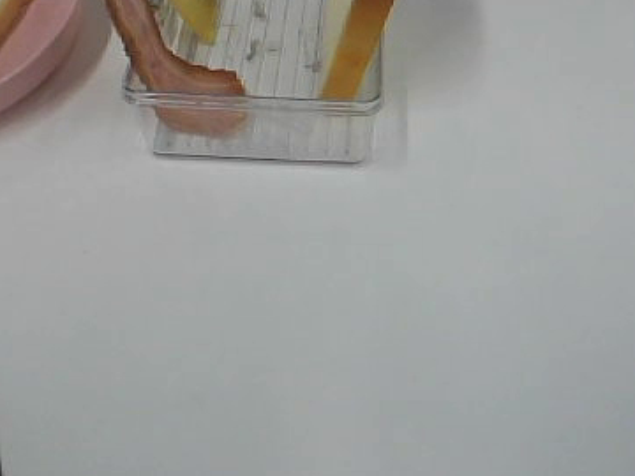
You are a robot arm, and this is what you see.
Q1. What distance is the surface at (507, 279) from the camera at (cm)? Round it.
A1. 43 cm

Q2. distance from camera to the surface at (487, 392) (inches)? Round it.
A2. 15 in

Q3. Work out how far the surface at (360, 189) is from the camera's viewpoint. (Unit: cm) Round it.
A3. 47 cm

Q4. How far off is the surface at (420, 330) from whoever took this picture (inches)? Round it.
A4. 16 in

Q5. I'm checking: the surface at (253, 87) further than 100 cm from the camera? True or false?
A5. false

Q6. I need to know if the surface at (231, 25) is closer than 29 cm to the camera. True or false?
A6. false

